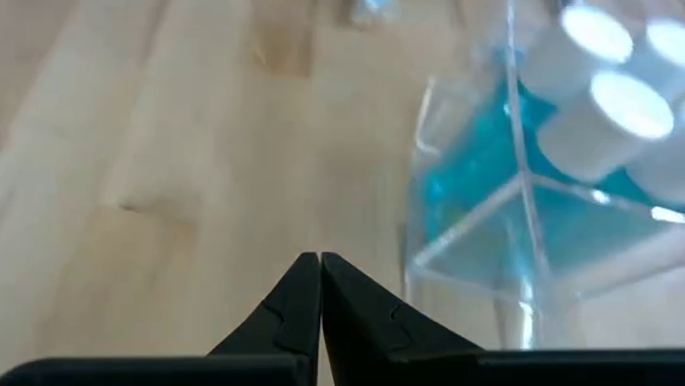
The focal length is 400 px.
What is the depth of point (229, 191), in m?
0.180
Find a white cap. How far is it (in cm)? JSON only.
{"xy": [584, 46], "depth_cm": 11.0}
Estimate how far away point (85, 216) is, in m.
0.163
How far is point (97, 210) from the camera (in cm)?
16.6
